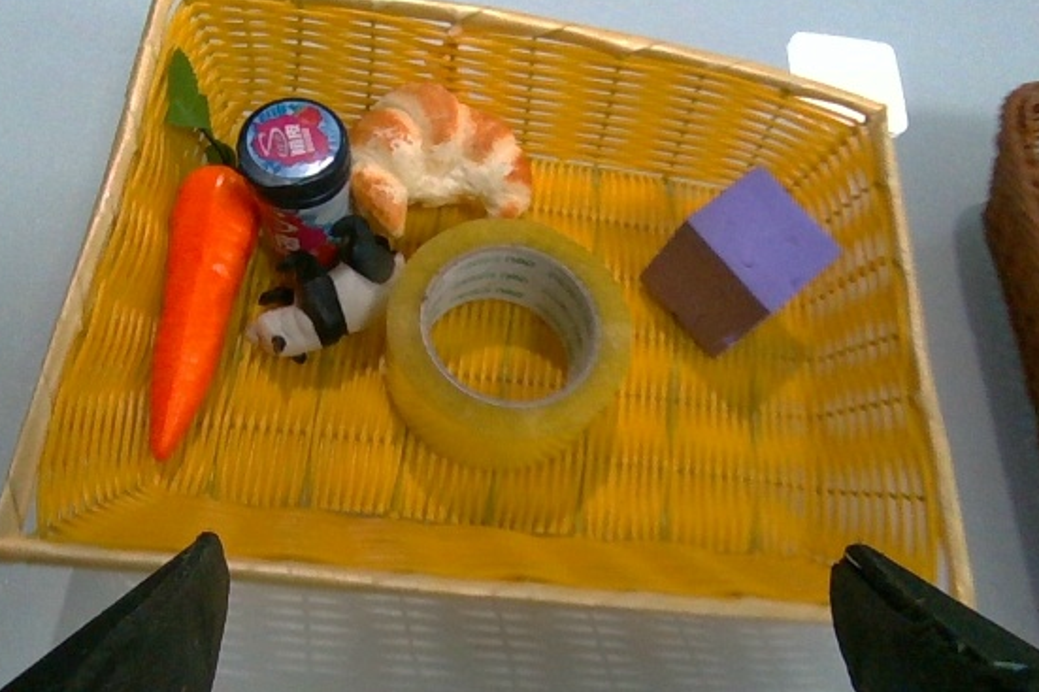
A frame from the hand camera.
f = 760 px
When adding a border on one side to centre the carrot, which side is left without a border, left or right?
right
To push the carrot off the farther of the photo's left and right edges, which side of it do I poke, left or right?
left
